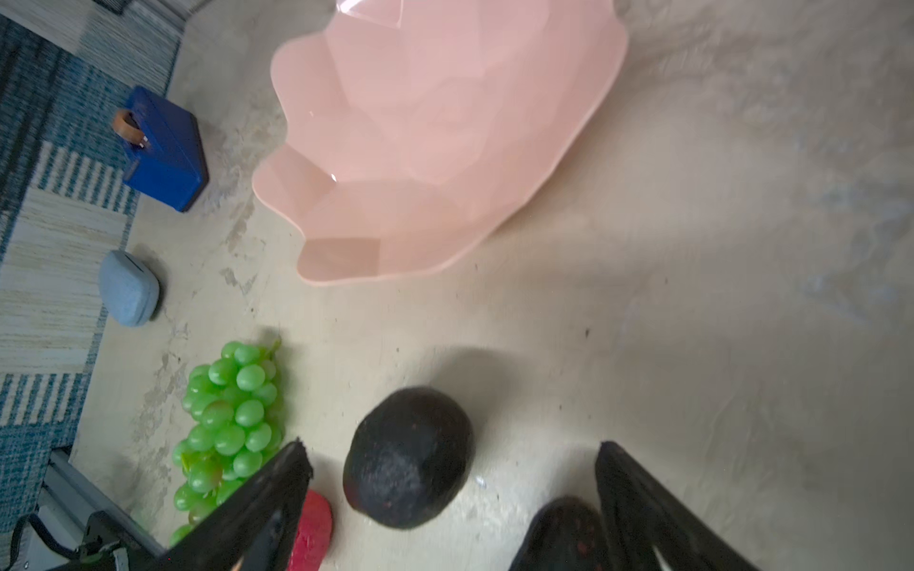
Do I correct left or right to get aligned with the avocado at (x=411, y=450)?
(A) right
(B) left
B
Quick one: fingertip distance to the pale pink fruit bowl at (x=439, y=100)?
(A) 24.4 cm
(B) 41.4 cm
A
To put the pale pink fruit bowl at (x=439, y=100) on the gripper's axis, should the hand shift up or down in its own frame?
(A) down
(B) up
B
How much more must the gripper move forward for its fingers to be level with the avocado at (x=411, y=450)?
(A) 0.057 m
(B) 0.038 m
B
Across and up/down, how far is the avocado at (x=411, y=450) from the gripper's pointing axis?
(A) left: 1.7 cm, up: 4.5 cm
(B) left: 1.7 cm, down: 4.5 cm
B
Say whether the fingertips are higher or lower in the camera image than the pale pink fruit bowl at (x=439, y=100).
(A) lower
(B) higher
A
